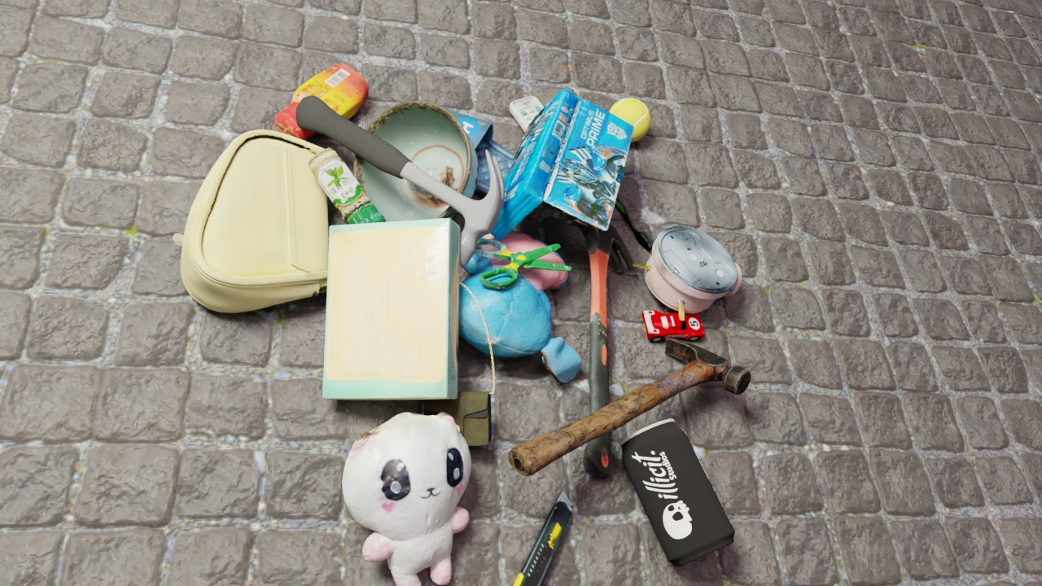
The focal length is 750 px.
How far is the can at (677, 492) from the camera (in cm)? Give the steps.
Edge pixels: (644, 427), (706, 555)
Physical span ≈ 15.9 cm
Span in pixels = √((706 − 644)² + (555 − 427)²) = 142 px
Depth = focal length × physical span / span in pixels = 750 × 15.9 / 142 = 84.0 cm
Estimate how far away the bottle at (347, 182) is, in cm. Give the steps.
Edge pixels: (320, 152), (368, 223)
Physical span ≈ 10.2 cm
Span in pixels = √((368 − 320)² + (223 − 152)²) = 86 px
Depth = focal length × physical span / span in pixels = 750 × 10.2 / 86 = 89.0 cm
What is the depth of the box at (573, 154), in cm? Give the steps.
Edge pixels: (492, 232), (633, 125)
Physical span ≈ 22.8 cm
Span in pixels = √((633 − 492)² + (232 − 125)²) = 177 px
Depth = focal length × physical span / span in pixels = 750 × 22.8 / 177 = 96.6 cm
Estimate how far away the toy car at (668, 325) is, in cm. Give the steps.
Edge pixels: (644, 326), (702, 324)
Physical span ≈ 7.7 cm
Span in pixels = √((702 − 644)² + (326 − 324)²) = 58 px
Depth = focal length × physical span / span in pixels = 750 × 7.7 / 58 = 99.6 cm
